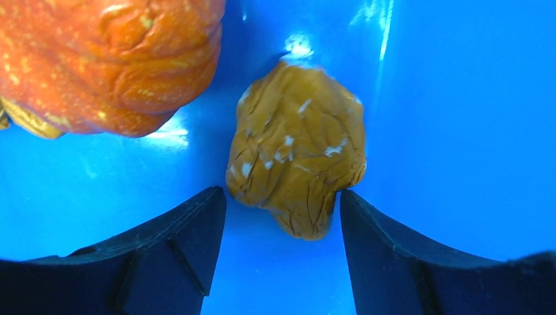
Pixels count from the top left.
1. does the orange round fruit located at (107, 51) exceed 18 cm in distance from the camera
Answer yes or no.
No
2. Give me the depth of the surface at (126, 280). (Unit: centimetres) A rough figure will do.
6 cm
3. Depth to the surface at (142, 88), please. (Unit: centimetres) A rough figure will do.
8 cm
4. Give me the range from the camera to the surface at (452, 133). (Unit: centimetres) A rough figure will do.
11 cm
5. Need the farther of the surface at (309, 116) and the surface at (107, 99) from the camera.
The surface at (309, 116)
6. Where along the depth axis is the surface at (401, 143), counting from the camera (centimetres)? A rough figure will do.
14 cm
